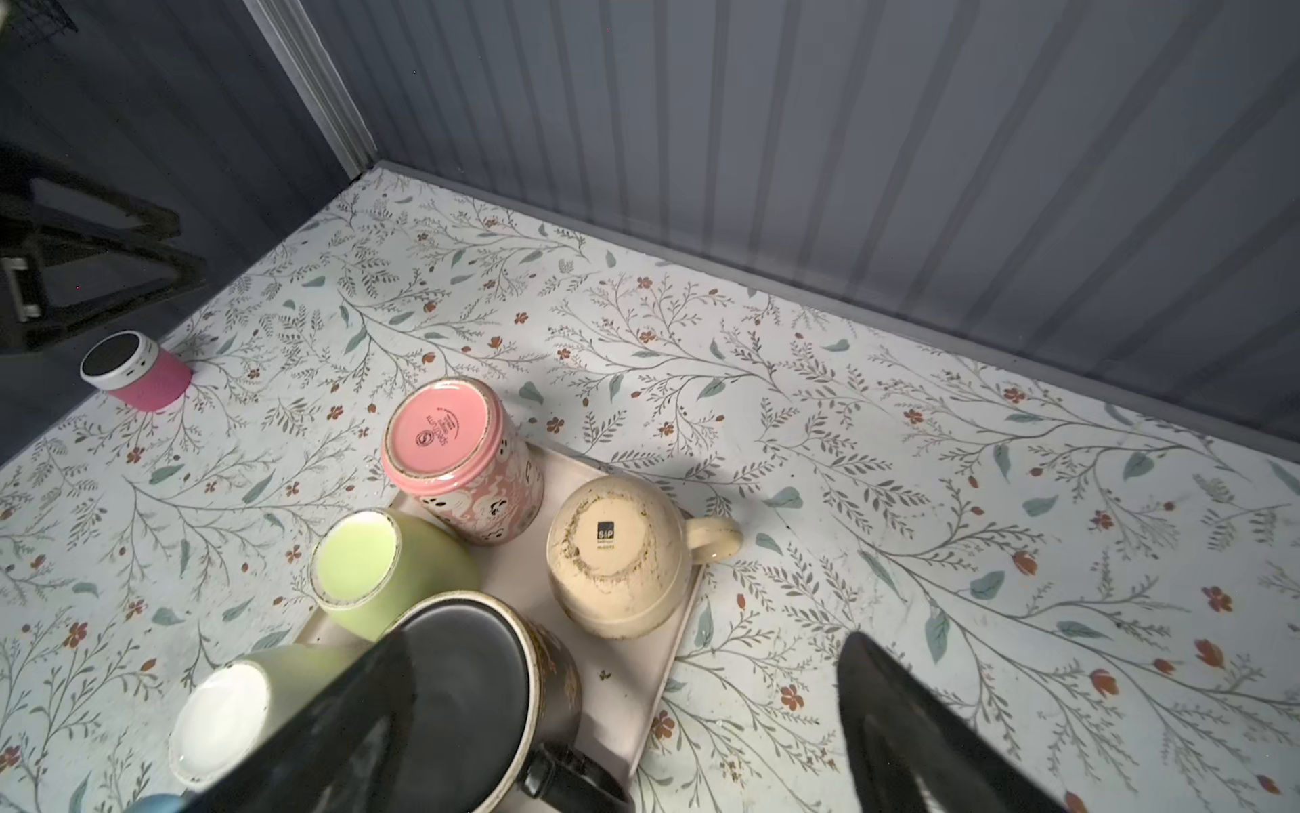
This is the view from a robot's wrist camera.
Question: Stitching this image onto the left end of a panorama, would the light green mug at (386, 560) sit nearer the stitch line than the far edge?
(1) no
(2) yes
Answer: (1) no

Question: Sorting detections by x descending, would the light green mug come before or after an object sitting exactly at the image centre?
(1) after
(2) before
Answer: (1) after

